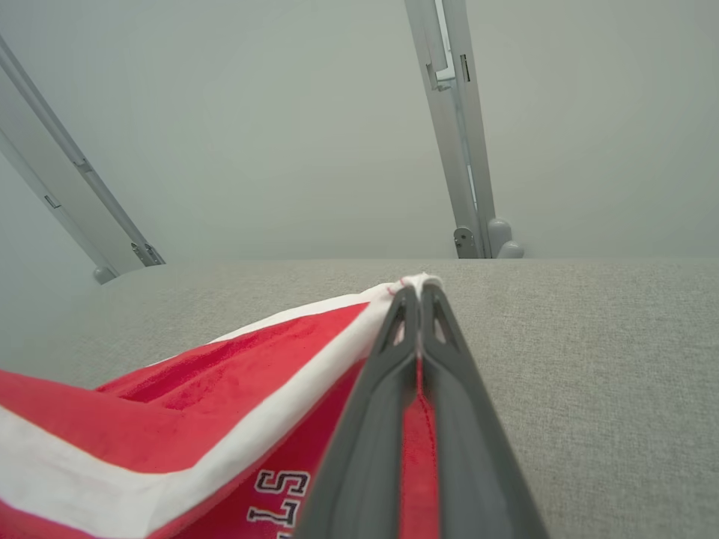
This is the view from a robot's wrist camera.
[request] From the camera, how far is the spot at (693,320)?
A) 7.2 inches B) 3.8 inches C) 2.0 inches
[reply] A) 7.2 inches
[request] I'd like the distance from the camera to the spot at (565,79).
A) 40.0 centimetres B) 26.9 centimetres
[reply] A) 40.0 centimetres
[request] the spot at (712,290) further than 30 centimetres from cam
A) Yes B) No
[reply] B) No
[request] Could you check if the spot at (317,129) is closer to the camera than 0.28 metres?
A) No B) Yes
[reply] A) No
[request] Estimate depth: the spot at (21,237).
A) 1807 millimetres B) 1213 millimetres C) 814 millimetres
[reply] C) 814 millimetres
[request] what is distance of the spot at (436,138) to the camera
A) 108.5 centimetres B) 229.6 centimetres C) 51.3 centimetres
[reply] C) 51.3 centimetres
